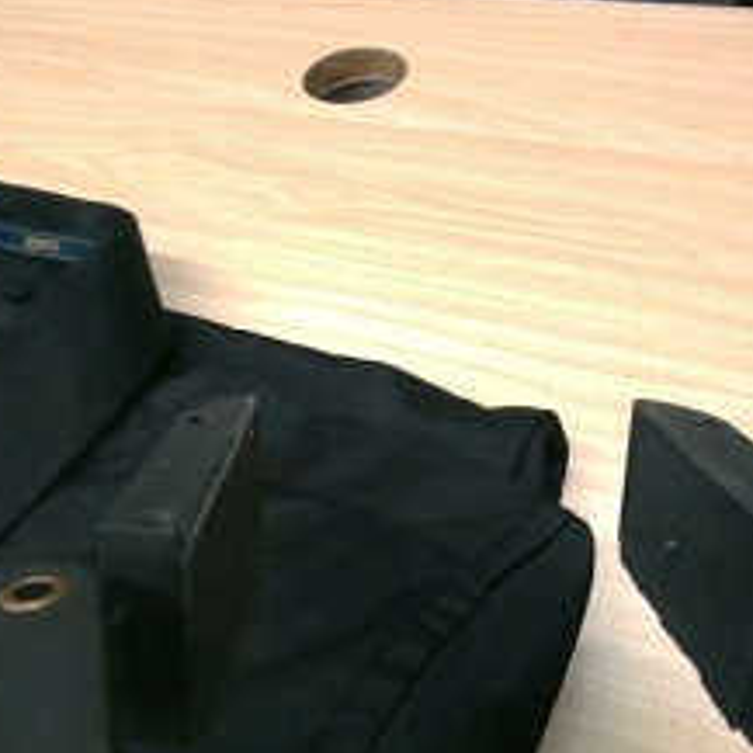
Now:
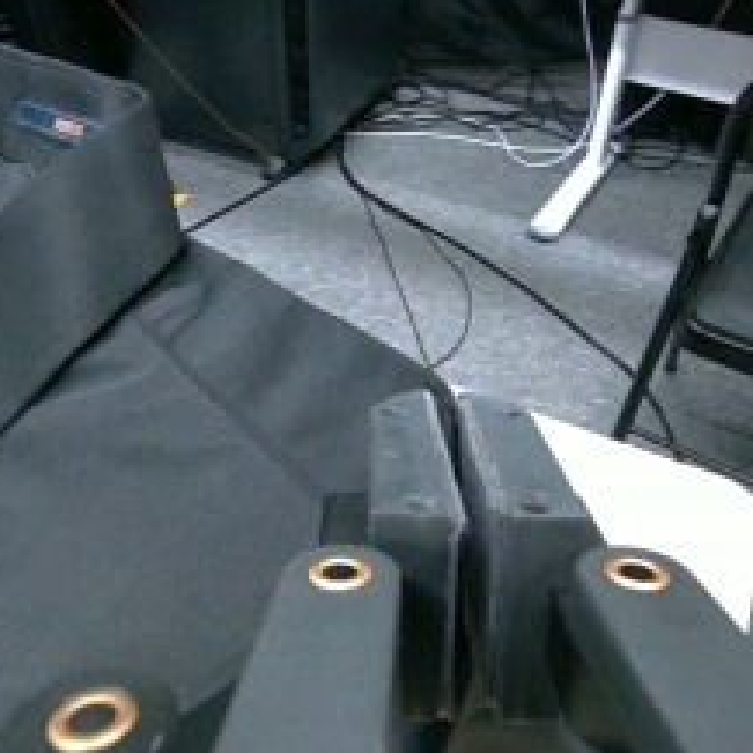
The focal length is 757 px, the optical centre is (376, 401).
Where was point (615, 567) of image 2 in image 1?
on the gripper
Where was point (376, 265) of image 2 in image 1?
hidden
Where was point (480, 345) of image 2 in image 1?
hidden
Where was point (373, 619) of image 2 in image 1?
on the gripper
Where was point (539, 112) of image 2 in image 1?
out of view
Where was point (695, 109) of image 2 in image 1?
out of view
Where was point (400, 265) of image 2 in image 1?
hidden
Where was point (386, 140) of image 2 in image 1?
out of view
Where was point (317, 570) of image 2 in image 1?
on the gripper
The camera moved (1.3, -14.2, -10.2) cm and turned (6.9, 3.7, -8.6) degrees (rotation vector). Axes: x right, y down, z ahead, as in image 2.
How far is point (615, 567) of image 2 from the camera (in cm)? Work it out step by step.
Same point in image 1: it moves with the camera, so can't triangulate
Depth by eye ≈ 7.2 cm
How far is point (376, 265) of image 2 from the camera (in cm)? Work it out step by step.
Same point in image 1: hidden, so can't triangulate
Depth by eye ≈ 170.6 cm
